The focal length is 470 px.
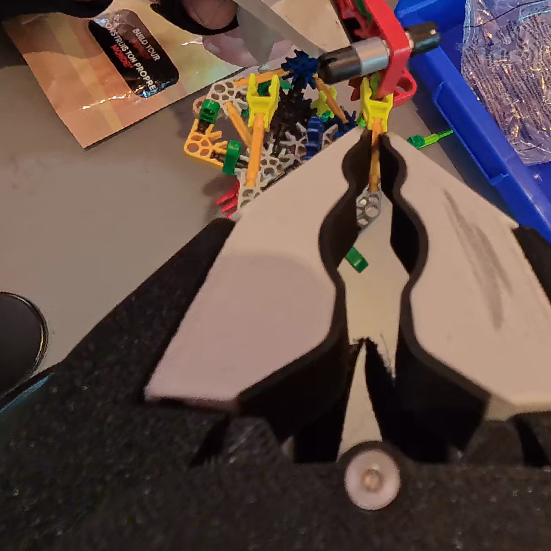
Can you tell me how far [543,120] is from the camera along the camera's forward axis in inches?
11.48

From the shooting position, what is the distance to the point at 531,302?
7.3cm

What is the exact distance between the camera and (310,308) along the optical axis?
0.079 m

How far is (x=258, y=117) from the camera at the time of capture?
16.0 centimetres

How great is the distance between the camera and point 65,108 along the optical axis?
0.331m

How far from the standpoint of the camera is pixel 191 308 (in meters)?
0.083

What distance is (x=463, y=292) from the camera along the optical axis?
7.6 centimetres

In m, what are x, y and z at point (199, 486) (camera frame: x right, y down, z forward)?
(-0.007, 0.021, 0.059)

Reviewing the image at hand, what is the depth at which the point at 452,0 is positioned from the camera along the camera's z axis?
0.299 meters

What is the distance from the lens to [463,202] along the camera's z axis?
93mm
